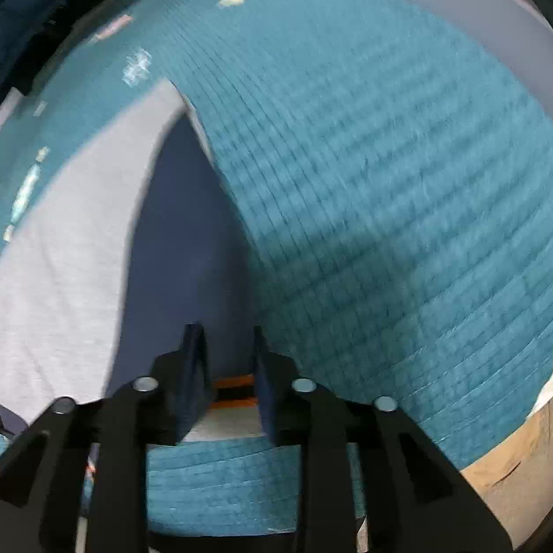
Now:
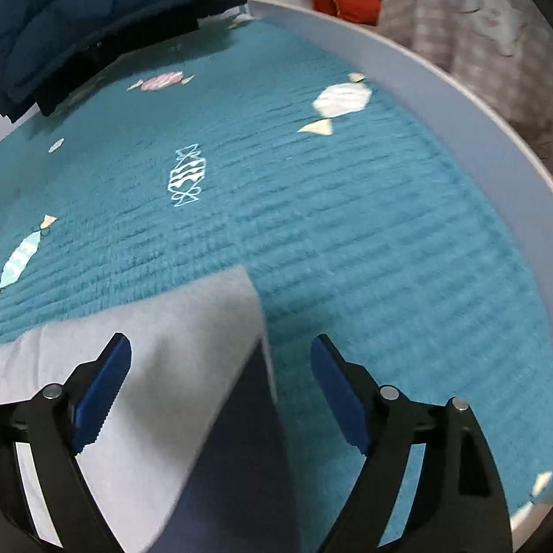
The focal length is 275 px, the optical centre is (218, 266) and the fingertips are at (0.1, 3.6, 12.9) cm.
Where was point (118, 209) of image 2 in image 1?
[91, 111]
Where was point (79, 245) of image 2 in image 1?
[67, 150]
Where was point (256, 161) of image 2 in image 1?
[186, 35]
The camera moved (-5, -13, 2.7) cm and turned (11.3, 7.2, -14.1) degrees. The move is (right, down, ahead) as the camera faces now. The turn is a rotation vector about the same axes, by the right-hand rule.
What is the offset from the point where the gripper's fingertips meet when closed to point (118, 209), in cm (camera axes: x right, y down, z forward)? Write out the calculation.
In image 1: (91, 111)
Lens distortion: too large to triangulate
Depth: about 30.4 cm
Right of the camera: about -11.8 cm
Down from the camera: about -6.7 cm
From the fingertips = (right, down, depth) - fingertips = (-11.8, -6.7, 30.4) - (0.1, 3.6, 12.9) = (-11.9, -10.3, 17.5) cm
Would closing now pinch that exact spot? no
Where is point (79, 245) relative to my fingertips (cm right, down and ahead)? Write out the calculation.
In image 1: (67, 150)
Lens distortion: too large to triangulate
Depth: about 29.8 cm
Right of the camera: about -16.7 cm
Down from the camera: about -2.5 cm
From the fingertips = (right, down, depth) - fingertips = (-16.7, -2.5, 29.8) - (0.1, 3.6, 12.9) = (-16.8, -6.1, 16.9) cm
Would closing now pinch that exact spot? no
